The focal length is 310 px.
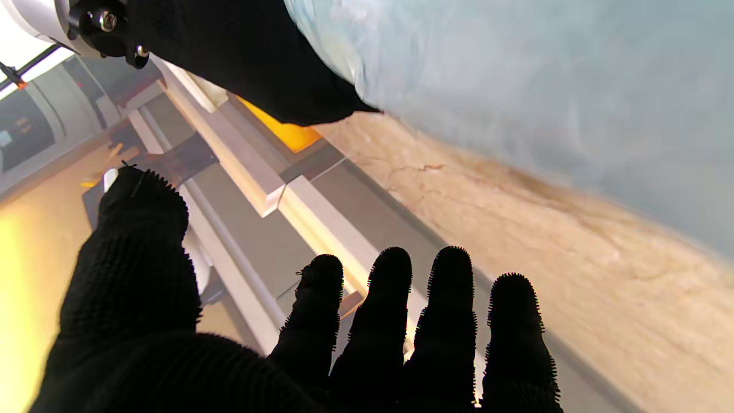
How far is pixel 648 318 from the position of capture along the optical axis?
21.4cm

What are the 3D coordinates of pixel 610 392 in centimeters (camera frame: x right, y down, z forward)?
(27.3, 19.0, 33.5)

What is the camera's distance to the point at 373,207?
0.51m

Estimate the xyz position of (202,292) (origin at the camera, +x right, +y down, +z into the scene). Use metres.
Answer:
(-0.233, 0.112, 0.464)

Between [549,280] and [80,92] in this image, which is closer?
[549,280]

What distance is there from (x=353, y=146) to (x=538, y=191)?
321 mm

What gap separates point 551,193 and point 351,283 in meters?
0.29

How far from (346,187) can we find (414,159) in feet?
0.67

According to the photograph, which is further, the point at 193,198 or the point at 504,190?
the point at 193,198

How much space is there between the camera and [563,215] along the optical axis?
214 millimetres

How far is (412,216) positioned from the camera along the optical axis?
18.83 inches

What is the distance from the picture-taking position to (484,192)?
279 millimetres

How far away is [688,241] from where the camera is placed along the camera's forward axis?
151 millimetres

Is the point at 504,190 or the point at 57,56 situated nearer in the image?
the point at 504,190

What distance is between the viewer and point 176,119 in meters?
0.71

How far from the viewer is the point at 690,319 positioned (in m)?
0.18

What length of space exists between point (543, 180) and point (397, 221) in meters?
0.29

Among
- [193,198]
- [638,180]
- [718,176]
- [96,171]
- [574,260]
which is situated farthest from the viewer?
[96,171]

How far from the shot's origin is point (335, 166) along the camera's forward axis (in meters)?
0.56

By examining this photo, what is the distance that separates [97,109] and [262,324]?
772mm

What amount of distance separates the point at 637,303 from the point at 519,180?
0.12 meters

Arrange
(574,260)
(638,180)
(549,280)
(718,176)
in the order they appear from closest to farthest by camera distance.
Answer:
(718,176)
(638,180)
(574,260)
(549,280)

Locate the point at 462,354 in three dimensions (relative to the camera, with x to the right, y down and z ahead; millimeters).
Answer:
(34, 45, 103)
